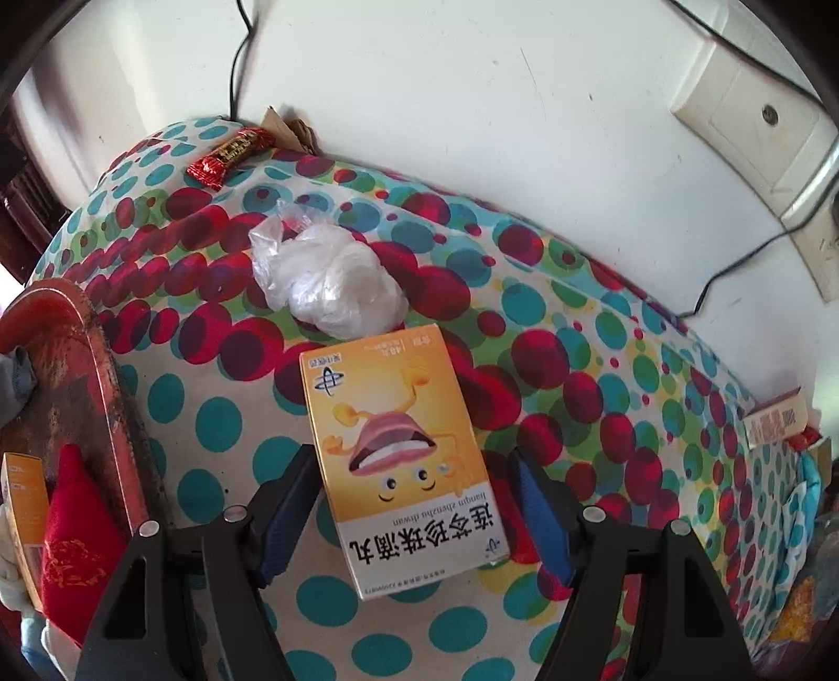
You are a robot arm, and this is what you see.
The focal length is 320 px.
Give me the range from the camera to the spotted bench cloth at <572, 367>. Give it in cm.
Approx. 14.9 centimetres.

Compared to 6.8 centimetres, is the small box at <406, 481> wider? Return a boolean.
False

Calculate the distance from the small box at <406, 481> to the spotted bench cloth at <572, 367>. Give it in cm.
Approx. 10.4 centimetres.

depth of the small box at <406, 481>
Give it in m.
Approx. 0.093 metres.

